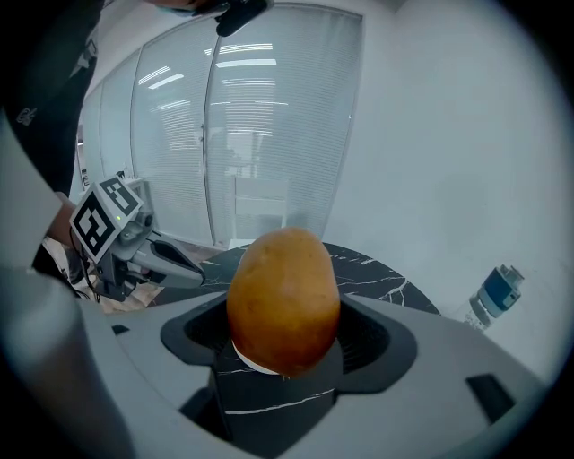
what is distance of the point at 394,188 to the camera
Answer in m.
0.623 m
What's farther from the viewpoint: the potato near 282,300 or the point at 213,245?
The point at 213,245
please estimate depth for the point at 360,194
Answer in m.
0.913 m
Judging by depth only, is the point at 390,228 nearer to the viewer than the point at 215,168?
Yep
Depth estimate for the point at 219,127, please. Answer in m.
0.838 m
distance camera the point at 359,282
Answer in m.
0.349 m
